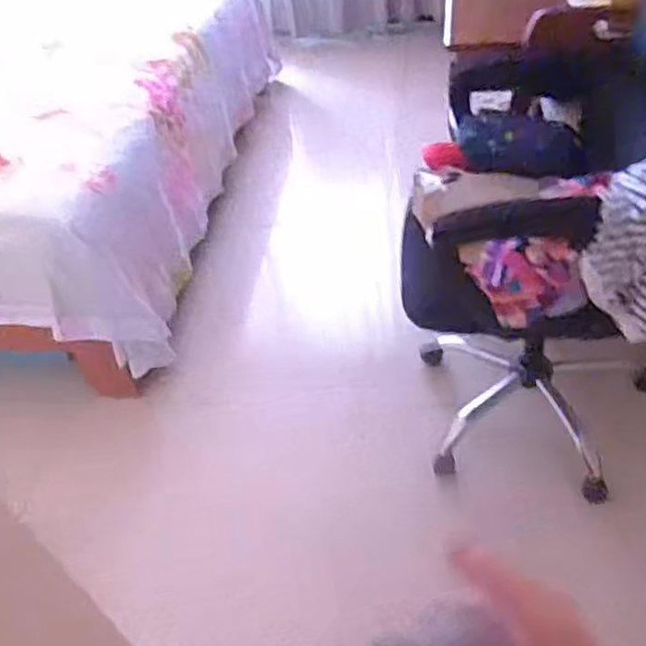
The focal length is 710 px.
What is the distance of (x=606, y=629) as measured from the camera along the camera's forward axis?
144.8 cm

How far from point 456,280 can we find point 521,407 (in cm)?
44.3

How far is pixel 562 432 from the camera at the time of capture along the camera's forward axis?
61.10 inches

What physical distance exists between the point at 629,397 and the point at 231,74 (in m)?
1.737

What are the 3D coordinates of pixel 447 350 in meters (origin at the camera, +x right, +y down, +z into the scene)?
(0.328, 0.075, 1.821)

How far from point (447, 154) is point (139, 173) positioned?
0.854 m

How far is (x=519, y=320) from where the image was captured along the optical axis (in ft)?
3.952

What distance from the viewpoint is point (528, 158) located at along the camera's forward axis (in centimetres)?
137.4

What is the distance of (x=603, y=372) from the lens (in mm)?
1568

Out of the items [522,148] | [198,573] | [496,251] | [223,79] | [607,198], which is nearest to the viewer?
[607,198]

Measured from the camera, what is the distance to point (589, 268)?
1101 mm

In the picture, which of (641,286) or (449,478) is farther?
(449,478)

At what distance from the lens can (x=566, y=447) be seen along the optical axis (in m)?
1.540

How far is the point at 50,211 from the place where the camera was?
1758 mm

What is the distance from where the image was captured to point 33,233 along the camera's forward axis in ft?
5.612

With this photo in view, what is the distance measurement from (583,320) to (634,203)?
19.74 inches

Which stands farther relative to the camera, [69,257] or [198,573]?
[198,573]

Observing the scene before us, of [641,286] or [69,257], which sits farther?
[69,257]

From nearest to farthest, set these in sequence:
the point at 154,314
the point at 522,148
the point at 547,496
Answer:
1. the point at 522,148
2. the point at 547,496
3. the point at 154,314

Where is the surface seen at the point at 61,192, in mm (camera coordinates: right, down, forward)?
(-613, -299, 1819)

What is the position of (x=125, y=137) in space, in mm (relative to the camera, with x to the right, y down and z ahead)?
(-486, -457, 1927)

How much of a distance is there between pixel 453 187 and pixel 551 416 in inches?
22.38

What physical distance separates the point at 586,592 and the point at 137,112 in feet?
5.638
